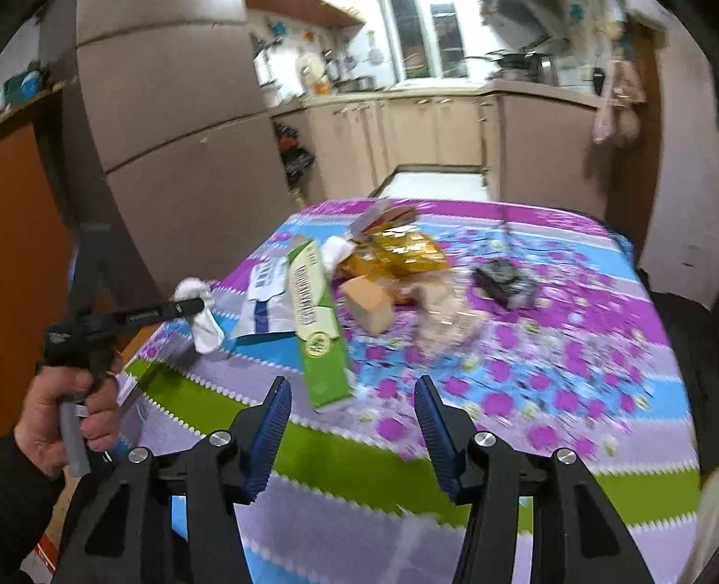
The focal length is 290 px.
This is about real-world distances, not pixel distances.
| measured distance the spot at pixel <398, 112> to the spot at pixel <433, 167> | 0.613 m |
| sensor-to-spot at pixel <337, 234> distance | 0.455 m |
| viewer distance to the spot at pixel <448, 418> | 0.084 m |
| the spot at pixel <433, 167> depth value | 2.512 m |
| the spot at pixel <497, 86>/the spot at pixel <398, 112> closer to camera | the spot at pixel <497, 86> |
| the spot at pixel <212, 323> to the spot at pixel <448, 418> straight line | 0.262 m |
